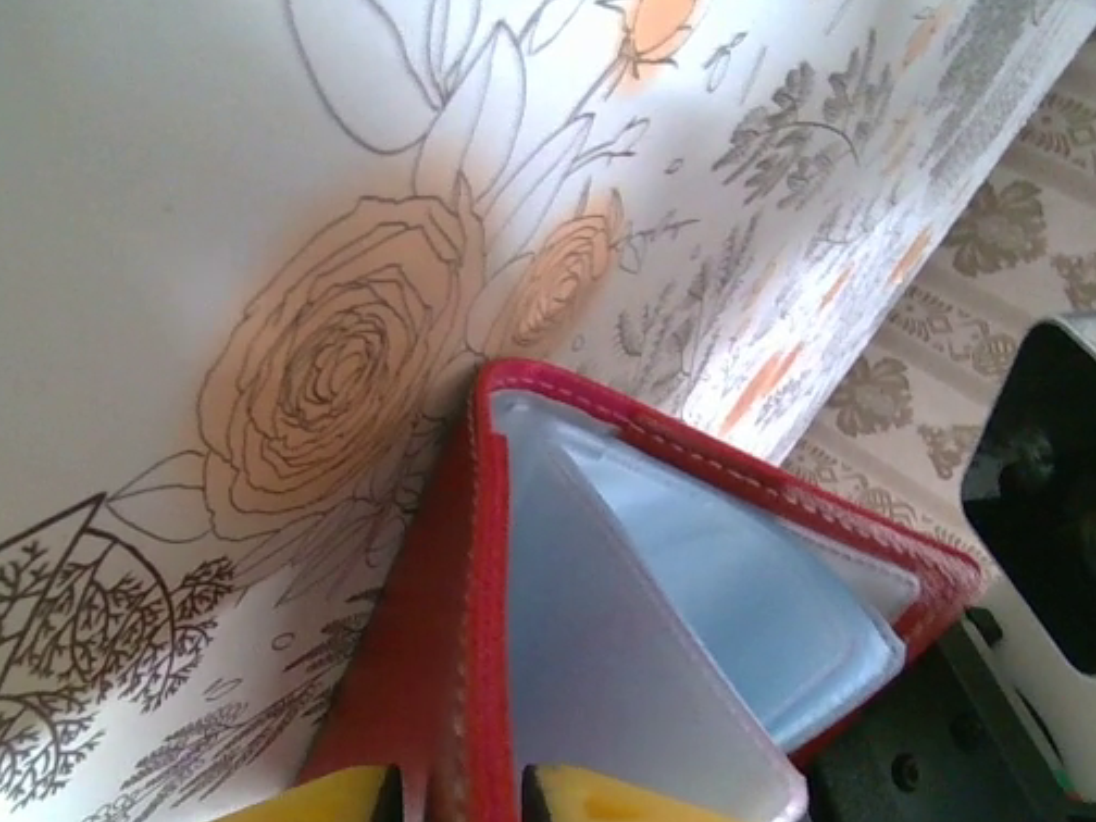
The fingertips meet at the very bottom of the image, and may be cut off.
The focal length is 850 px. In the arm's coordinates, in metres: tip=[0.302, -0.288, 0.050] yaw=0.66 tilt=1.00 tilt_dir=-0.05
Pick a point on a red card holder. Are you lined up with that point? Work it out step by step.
Red card holder: pixel (462, 729)
Spot straight below the gripper: (248, 617)
Error right in the picture ≈ 0.001 m
Error up in the picture ≈ 0.024 m, after correcting for the viewing angle (in raw pixels, the point is below the landing spot)
Picture right, in the arm's axes = (cos(yaw), sin(yaw)) = (cos(0.66), sin(0.66)) = (0.790, 0.613)
Picture up, in the arm's axes = (-sin(yaw), cos(yaw)) = (-0.613, 0.790)
Move = error right * picture right + error up * picture up = 0.001 * (0.790, 0.613) + 0.024 * (-0.613, 0.790) = (-0.014, 0.020) m
Goal = tip + move = (0.302, -0.288) + (-0.014, 0.020) = (0.288, -0.268) m
Distance to move = sqrt((-0.014)^2 + 0.020^2) = 0.024 m
Lined up (within 0.02 m)? 0.024 >= 0.02, so no
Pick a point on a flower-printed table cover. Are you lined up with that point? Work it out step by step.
Flower-printed table cover: pixel (142, 268)
Spot straight below the gripper: (248, 617)
Error right in the picture ≈ 0.005 m, after correcting for the viewing angle (in raw pixels, the point is left of the landing spot)
Error up in the picture ≈ 0.056 m
Picture right, in the arm's axes = (cos(yaw), sin(yaw)) = (cos(0.66), sin(0.66)) = (0.790, 0.613)
Picture up, in the arm's axes = (-sin(yaw), cos(yaw)) = (-0.613, 0.790)
Move = error right * picture right + error up * picture up = 0.005 * (0.790, 0.613) + 0.056 * (-0.613, 0.790) = (-0.030, 0.047) m
Goal = tip + move = (0.302, -0.288) + (-0.030, 0.047) = (0.272, -0.241) m
Distance to move = sqrt((-0.030)^2 + 0.047^2) = 0.056 m
Lined up (within 0.02 m)? 0.056 >= 0.02, so no
